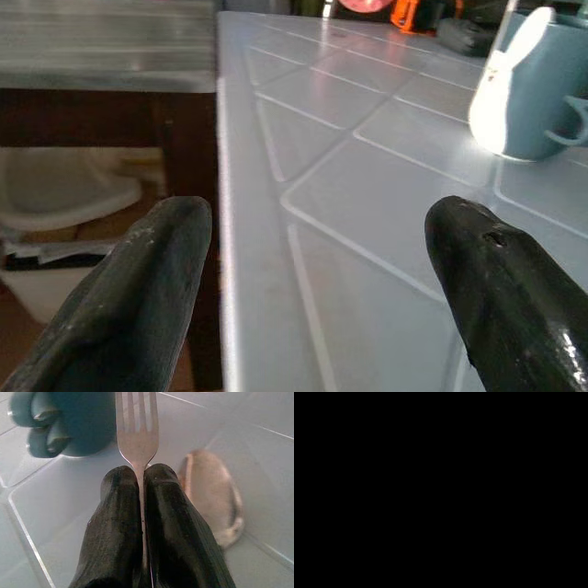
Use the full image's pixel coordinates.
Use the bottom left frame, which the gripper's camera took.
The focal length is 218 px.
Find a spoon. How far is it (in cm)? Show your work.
Location: (213, 494)
Opposite edges: (188, 453), (240, 533)
Apparent span = sqrt((240 - 188)^2 + (533 - 453)^2) = 95 px
Physical span: about 5.5 cm
Distance = focal length * physical span / apparent span = 218 * 5.5 / 95 = 12.6 cm
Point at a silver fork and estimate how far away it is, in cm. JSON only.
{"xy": [138, 445], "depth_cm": 11.6}
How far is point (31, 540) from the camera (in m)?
0.140
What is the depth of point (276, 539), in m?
0.115
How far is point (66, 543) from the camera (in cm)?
13.4
